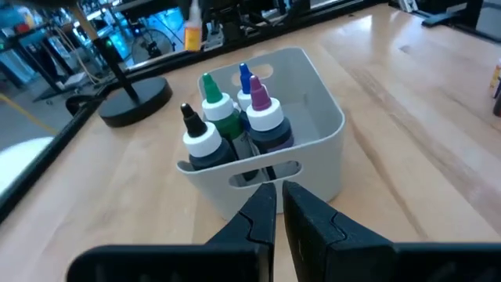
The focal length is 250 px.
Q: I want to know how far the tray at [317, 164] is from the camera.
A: approximately 19.9 centimeters
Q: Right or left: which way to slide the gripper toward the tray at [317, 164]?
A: right
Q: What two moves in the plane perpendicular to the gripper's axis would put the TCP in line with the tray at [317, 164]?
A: right 4.0 centimeters; down 2.7 centimeters
